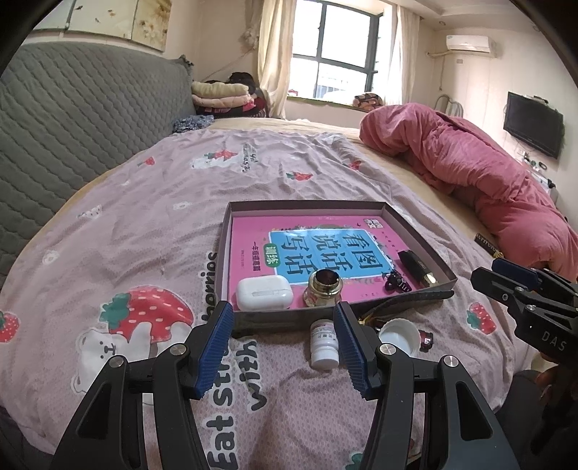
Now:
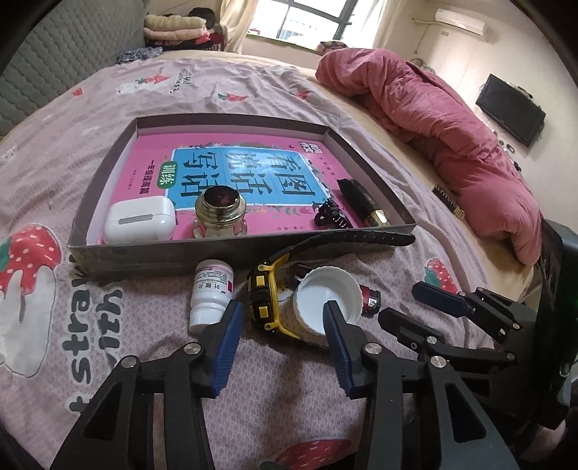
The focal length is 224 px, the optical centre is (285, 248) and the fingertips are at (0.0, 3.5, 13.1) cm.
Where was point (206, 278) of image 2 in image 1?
[322, 331]
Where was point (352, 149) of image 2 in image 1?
[405, 222]
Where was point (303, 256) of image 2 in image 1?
[379, 313]
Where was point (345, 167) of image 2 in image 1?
[401, 237]
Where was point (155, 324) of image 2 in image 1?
[284, 363]
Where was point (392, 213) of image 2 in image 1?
[439, 273]
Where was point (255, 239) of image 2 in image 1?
[350, 305]
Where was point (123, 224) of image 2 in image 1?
[256, 296]
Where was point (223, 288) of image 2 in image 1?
[334, 337]
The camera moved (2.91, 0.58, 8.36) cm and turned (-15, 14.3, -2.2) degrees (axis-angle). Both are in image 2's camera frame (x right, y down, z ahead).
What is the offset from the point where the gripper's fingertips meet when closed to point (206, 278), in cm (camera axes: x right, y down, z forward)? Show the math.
Same point in image 1: (322, 331)
Lens distortion: too large to triangulate
Depth by eye: about 13.0 cm
Right of the camera: about -4.9 cm
Down from the camera: about 1.9 cm
Offset = (right, down, depth) - fingertips = (-4.9, 1.9, 13.0) - (0.0, 3.5, 13.1) = (-4.9, -1.6, -0.1) cm
Between the fingers? maybe
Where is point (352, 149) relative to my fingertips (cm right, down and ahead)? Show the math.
Same point in image 1: (405, 222)
Lens distortion: too large to triangulate
Depth by eye: about 28.7 cm
Right of the camera: about 9.5 cm
Down from the camera: about -14.0 cm
Offset = (right, down, depth) - fingertips = (9.5, -14.0, 28.7) - (0.0, 3.5, 13.1) = (9.5, -17.5, 15.6) cm
Between the fingers? no
